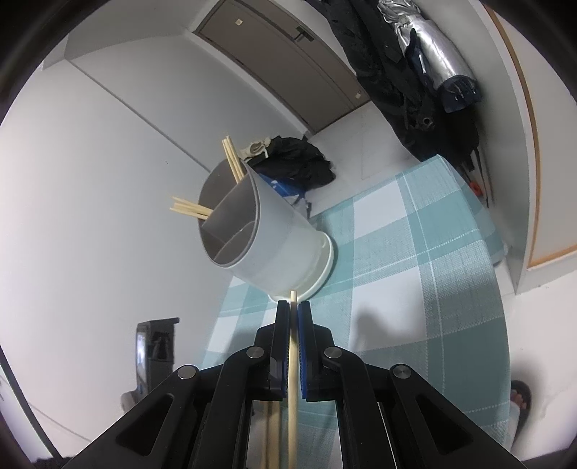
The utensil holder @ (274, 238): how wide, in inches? It's about 3.9 inches across.
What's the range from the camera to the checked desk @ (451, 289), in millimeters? Somewhere near 144 millimeters.
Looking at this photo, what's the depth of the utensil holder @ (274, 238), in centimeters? 22.1 centimeters, roughly.
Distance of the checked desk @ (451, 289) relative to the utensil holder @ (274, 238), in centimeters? Looks like 17.0 centimeters.
